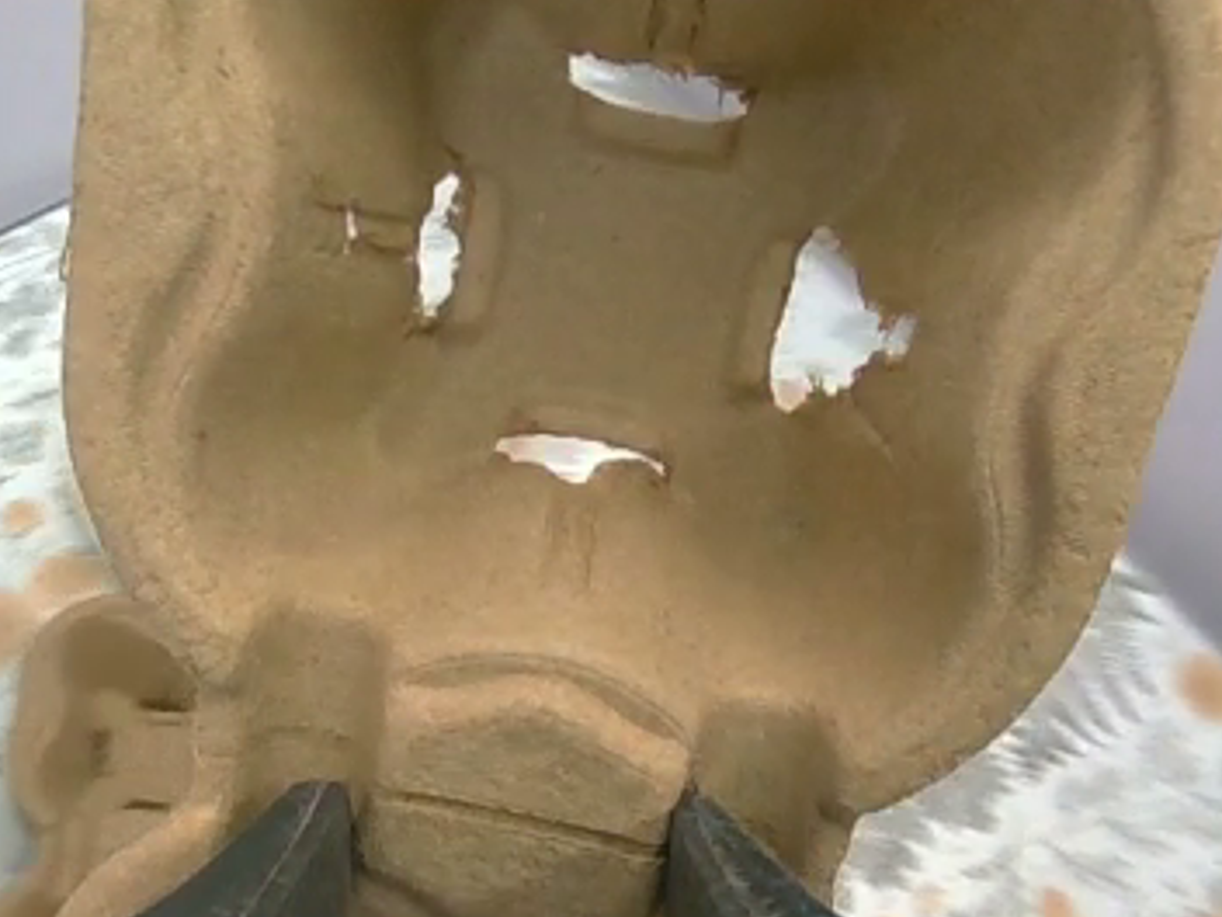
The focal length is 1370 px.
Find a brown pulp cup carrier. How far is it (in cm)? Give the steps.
Location: (956, 32)
Edges: (121, 570), (1042, 680)
Apparent size = √((1042 − 121)² + (680 − 570)²) = 928 px
Actual size ≈ 9.3 cm
Depth = focal length × actual size ÷ apparent size = 1370 × 9.3 ÷ 928 = 13.7 cm
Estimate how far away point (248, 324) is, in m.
0.134
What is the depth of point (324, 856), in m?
0.127
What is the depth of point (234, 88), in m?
0.125
